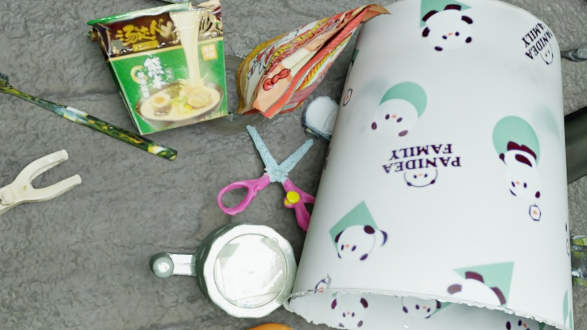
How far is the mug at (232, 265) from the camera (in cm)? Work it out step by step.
Edges: (150, 268), (296, 268)
True size: about 12.9 cm
Apparent size = 296 - 150 = 146 px
Focal length: about 740 px
Distance from the camera = focal length * true size / apparent size = 740 * 12.9 / 146 = 65.4 cm
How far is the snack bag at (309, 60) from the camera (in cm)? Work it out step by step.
Edges: (263, 116), (377, 4)
True size: about 13.8 cm
Apparent size = sqrt((377 - 263)^2 + (116 - 4)^2) = 160 px
Distance from the camera = focal length * true size / apparent size = 740 * 13.8 / 160 = 63.8 cm
